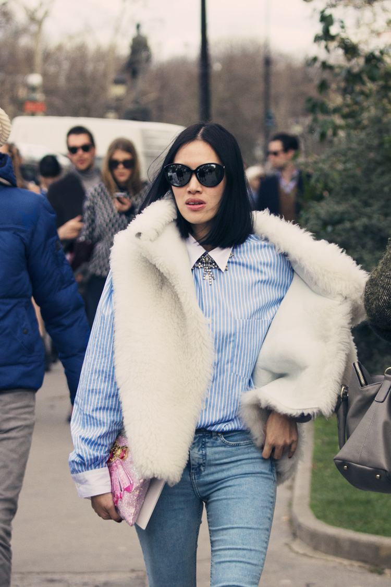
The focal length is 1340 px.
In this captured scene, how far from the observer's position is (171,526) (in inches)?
160

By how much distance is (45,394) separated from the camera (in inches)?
547

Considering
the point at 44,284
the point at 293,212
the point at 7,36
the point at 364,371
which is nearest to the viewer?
the point at 364,371

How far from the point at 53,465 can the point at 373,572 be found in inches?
146

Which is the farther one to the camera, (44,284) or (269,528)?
(44,284)

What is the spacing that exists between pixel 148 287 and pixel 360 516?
388 cm

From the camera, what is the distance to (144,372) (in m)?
3.98

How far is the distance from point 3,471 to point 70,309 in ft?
2.77

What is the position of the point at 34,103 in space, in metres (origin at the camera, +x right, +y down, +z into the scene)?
(-5.18, -6.09, 43.18)

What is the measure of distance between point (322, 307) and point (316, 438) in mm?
6760

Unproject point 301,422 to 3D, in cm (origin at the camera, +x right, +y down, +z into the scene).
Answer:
(33, 40, 416)

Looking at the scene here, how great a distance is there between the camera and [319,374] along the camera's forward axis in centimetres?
401

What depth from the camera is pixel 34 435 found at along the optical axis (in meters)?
11.3

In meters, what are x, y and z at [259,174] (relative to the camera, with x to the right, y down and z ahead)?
(1.34, -2.50, 28.31)

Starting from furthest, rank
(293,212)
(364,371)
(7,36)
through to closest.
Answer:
(7,36) → (293,212) → (364,371)

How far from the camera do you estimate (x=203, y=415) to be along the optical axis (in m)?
4.01

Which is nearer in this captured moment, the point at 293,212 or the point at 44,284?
the point at 44,284

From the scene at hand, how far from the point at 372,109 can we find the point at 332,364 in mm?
8879

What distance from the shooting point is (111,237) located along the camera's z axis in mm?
9534

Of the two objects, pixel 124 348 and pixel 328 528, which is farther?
pixel 328 528

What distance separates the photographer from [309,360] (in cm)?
401

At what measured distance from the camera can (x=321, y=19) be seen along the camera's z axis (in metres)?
11.0

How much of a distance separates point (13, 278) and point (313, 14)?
7.28 meters
